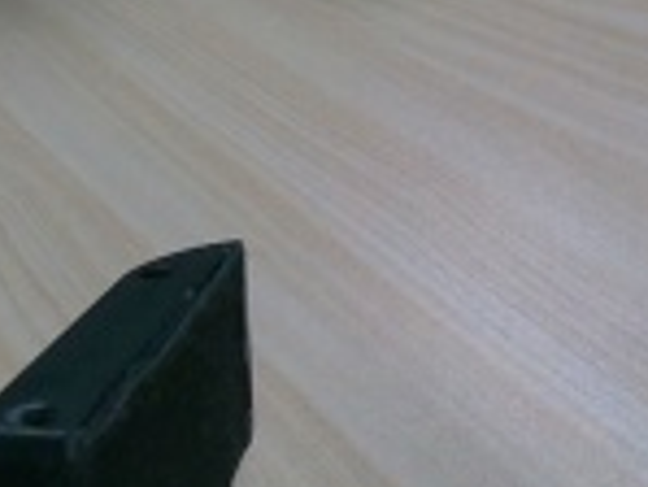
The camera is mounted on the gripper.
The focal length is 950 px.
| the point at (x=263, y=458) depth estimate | 168 mm |
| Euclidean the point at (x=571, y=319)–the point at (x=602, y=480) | 33 mm |
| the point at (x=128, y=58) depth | 274 mm |
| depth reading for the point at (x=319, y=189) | 213 mm |
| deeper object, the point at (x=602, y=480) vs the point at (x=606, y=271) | the point at (x=606, y=271) |
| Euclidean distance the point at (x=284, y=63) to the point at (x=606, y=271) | 114 mm |
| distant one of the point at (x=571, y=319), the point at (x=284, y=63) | the point at (x=284, y=63) |
